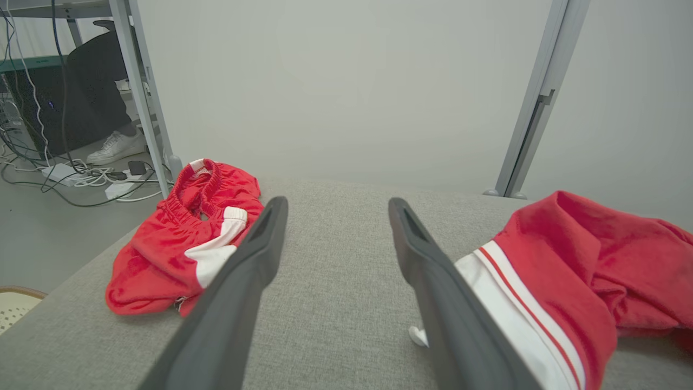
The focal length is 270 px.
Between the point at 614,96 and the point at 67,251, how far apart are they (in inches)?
61.49

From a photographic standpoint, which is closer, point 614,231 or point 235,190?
point 614,231

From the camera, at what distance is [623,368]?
0.579 ft

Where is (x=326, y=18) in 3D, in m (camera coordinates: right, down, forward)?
(-0.041, -0.388, 0.585)

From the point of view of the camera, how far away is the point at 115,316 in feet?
0.700

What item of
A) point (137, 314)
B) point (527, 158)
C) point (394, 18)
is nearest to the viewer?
point (137, 314)

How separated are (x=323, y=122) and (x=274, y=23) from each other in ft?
0.833

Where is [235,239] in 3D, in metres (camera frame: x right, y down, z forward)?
(-0.101, 0.045, 0.245)

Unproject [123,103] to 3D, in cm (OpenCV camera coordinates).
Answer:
(-117.2, -46.5, 135.7)

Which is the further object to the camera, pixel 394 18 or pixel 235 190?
pixel 394 18

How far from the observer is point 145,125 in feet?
3.006

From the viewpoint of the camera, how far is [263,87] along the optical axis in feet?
2.242

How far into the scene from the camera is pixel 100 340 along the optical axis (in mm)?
195

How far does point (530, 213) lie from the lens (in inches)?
8.18

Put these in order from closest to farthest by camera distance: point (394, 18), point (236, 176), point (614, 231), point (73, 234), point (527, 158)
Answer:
1. point (614, 231)
2. point (236, 176)
3. point (394, 18)
4. point (527, 158)
5. point (73, 234)

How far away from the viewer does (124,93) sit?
4.368 feet

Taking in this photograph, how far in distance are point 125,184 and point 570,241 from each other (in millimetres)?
1484

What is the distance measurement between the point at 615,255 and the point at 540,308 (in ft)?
0.285

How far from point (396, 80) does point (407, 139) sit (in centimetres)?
14.6

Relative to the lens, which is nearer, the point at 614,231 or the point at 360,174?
the point at 614,231

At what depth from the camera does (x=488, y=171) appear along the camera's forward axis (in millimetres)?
674

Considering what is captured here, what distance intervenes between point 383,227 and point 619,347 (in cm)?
22.5

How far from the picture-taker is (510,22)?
0.525m
